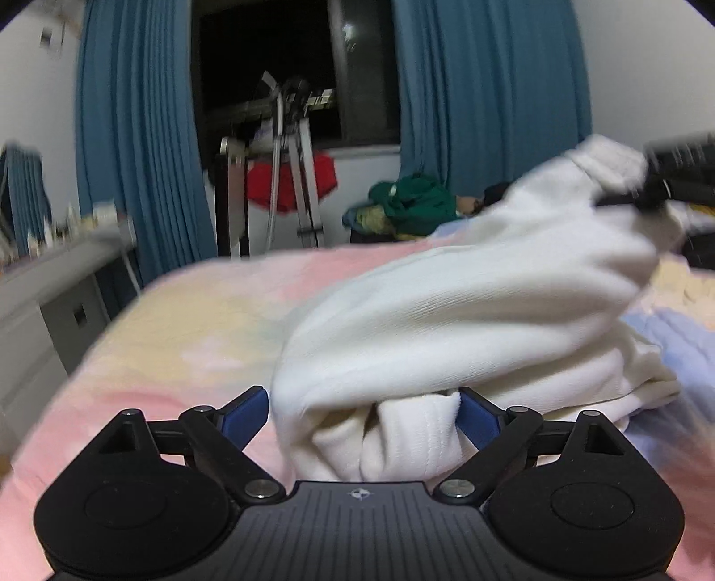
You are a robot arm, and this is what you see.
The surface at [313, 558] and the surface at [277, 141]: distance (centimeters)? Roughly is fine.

131 centimeters

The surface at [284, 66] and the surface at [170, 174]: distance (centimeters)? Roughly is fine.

95 centimeters

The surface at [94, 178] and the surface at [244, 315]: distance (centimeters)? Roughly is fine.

191 centimeters

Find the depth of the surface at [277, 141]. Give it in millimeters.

1131 millimeters

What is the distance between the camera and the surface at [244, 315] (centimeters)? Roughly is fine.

45 centimeters

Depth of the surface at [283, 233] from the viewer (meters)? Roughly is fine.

1.72 meters

